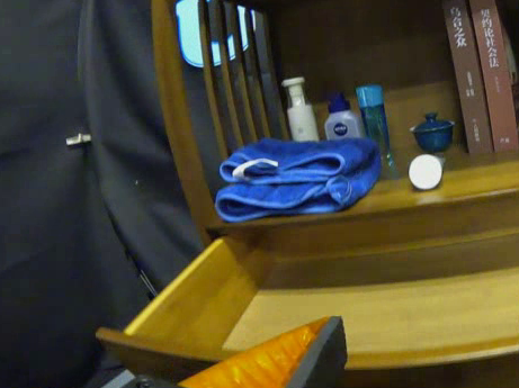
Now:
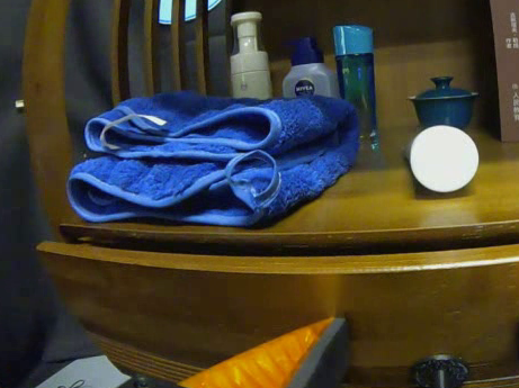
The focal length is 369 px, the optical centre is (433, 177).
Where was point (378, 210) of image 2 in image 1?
[396, 199]
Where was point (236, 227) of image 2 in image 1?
[330, 212]
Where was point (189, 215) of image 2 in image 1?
[302, 210]
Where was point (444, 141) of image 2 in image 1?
[425, 164]
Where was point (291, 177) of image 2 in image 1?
[353, 186]
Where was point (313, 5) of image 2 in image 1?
[332, 61]
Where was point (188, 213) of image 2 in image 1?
[302, 208]
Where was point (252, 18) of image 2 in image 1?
[298, 82]
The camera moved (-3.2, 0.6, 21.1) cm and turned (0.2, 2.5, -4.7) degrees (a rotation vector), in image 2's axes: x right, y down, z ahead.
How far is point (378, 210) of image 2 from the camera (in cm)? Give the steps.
In image 1: (396, 199)
Lens distortion: too large to triangulate
Depth by eye ≈ 17.8 cm
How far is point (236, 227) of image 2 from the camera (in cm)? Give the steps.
In image 1: (330, 212)
Lens distortion: too large to triangulate
Depth by eye ≈ 15.8 cm
